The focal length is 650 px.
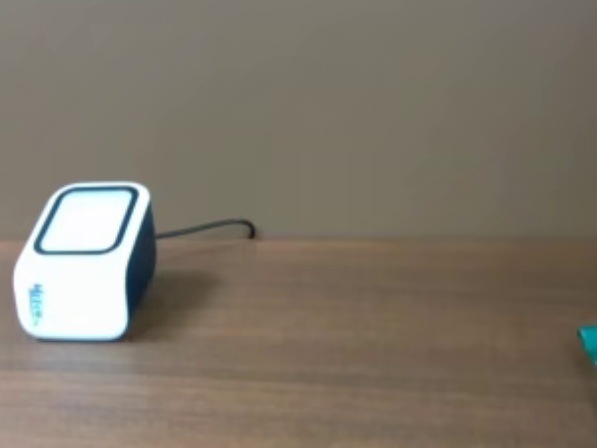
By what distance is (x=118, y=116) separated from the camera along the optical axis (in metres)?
0.607

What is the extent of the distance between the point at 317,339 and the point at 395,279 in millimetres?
110

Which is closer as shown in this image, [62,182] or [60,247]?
[60,247]

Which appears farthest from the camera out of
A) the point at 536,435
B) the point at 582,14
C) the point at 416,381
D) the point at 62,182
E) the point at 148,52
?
the point at 62,182

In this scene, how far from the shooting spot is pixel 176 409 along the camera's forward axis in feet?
1.318

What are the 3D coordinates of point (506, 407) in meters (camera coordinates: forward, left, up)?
(0.387, -0.124, -0.110)

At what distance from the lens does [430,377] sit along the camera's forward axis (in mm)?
418

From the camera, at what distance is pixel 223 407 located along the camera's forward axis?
15.81 inches

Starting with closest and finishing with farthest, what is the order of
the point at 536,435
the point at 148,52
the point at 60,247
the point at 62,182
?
the point at 536,435 → the point at 60,247 → the point at 148,52 → the point at 62,182

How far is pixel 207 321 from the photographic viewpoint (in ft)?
1.636

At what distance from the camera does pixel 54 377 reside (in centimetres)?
43.8

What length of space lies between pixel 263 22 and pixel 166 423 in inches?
13.54

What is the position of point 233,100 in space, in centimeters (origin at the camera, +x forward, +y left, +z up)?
(59.0, 5.9, 11.1)

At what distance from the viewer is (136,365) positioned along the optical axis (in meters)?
0.448

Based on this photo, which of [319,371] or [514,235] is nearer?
[319,371]

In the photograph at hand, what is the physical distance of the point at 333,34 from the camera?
0.558 metres

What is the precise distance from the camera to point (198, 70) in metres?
0.582

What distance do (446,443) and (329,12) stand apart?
0.359 m

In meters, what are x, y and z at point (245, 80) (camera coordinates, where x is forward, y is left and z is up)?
(0.581, 0.048, 0.127)

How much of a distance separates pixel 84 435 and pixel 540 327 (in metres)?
0.319

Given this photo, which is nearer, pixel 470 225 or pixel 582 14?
pixel 582 14

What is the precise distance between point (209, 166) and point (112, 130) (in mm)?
99

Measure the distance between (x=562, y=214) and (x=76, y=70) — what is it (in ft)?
1.525
